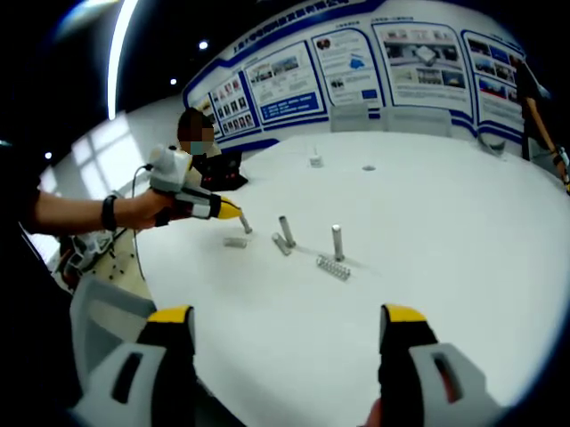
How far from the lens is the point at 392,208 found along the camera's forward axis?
0.323 metres

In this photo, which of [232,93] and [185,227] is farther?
[232,93]

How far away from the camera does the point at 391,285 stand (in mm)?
202

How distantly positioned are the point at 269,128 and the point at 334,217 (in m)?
2.822

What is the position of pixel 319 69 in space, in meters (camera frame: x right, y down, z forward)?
(0.376, -1.813, 1.687)

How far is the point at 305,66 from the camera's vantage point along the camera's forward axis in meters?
1.739

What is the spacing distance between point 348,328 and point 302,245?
0.164 metres

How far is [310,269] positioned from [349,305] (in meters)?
0.084

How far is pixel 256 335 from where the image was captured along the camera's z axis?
195mm

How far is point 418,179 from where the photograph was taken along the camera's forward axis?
0.385m

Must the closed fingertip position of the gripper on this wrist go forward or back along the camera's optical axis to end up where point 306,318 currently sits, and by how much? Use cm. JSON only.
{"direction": "forward", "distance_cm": 7.5}

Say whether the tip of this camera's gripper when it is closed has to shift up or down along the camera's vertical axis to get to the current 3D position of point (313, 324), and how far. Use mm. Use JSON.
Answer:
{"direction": "down", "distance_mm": 59}

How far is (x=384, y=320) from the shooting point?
0.087 m

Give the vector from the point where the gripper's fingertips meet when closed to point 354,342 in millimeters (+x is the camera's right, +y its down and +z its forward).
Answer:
(66, 69, 34)

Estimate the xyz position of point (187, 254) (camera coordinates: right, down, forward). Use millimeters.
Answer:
(-229, 78, 378)

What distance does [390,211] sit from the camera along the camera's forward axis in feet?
1.043

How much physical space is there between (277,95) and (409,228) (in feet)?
8.838

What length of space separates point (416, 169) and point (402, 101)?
1.707 metres

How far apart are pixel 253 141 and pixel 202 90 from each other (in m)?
1.776

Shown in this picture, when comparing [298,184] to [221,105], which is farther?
[221,105]

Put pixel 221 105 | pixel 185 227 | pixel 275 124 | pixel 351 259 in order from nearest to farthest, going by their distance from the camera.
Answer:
1. pixel 351 259
2. pixel 185 227
3. pixel 275 124
4. pixel 221 105

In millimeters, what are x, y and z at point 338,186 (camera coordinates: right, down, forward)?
(127, -85, 450)

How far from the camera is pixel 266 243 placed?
342mm

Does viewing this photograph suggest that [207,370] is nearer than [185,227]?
Yes

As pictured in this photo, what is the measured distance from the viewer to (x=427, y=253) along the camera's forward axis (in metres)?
0.217

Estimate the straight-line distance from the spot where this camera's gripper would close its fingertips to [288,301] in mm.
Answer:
112

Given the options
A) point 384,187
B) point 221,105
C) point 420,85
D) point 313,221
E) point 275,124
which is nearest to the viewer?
point 313,221
